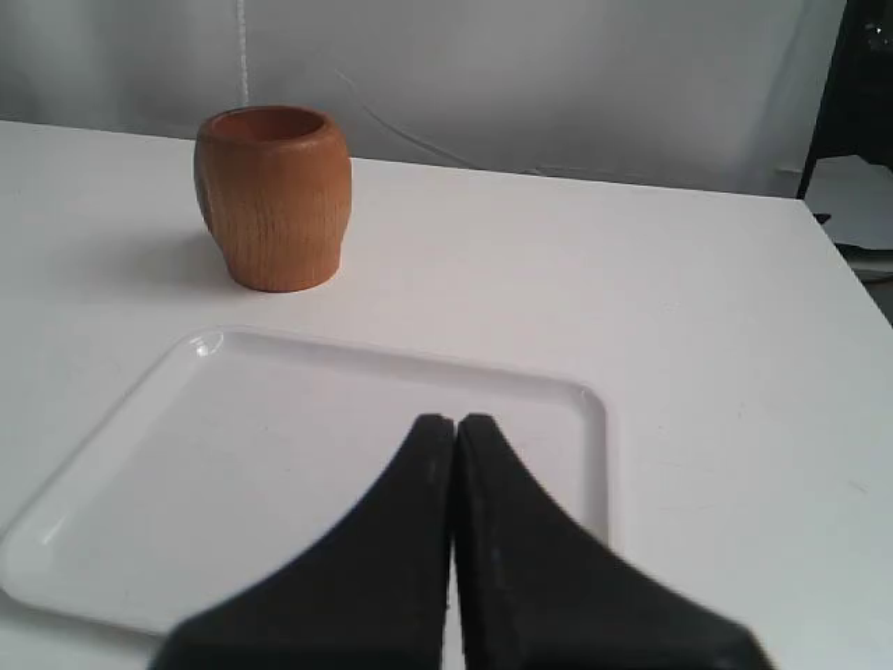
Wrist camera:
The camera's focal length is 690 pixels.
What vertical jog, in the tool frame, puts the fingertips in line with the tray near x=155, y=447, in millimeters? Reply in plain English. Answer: The gripper's vertical error to the tray near x=155, y=447, expressed in its own frame, is 122 mm down.
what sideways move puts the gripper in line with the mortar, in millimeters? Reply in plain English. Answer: With respect to the gripper tips, the lateral displacement of the mortar is 107 mm left.
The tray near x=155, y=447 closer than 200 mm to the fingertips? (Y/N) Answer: N
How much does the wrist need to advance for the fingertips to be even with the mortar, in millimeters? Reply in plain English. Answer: Moving straight along its axis, the tool tip reaches the level of the mortar after 335 mm.
